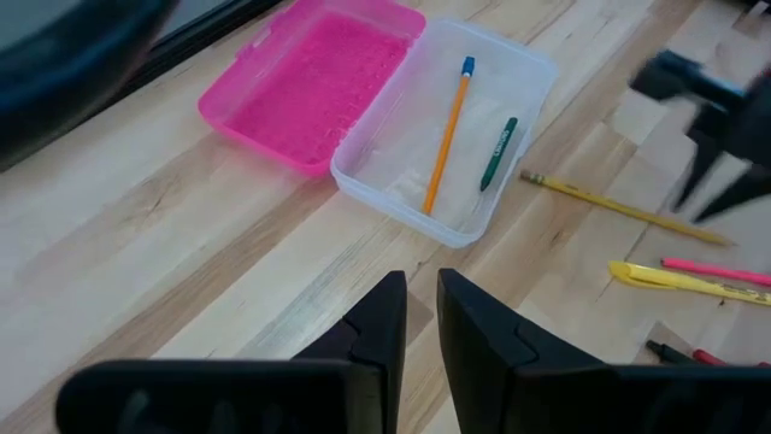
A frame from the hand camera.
In the wrist camera image, the vertical offset of the orange pencil at pixel (470, 59) from the gripper's pointing line is 0.07 m up.
Seen from the wrist camera, the orange pencil at pixel (470, 59) is offset from the fingertips by 0.07 m to the right.
Measured along the approach axis, the fingertips are short of the green pen at pixel (507, 133) by 0.28 m.
The fingertips would draw even with the orange pencil at pixel (470, 59) after a forward move of 0.34 m.
The off-center distance of the green pen at pixel (507, 133) from the gripper centerline is 0.10 m to the right.
